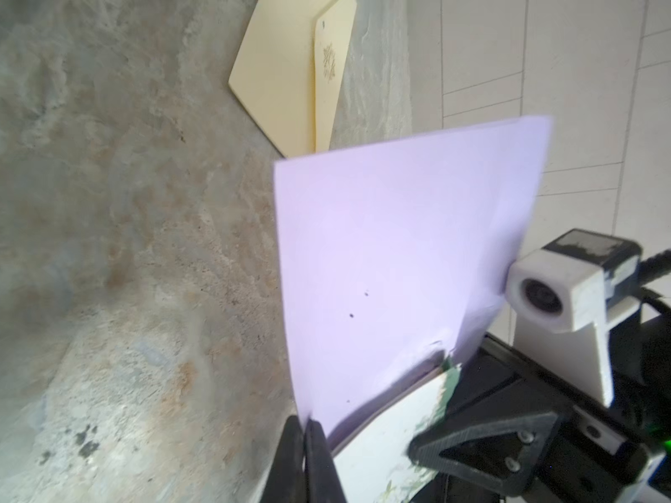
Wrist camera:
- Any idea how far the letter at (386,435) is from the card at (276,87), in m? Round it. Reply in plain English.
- Around 0.21m.
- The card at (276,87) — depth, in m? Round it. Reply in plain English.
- The card at (276,87) sits about 0.20m away.
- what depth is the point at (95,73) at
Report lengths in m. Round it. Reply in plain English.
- Its depth is about 0.10m.
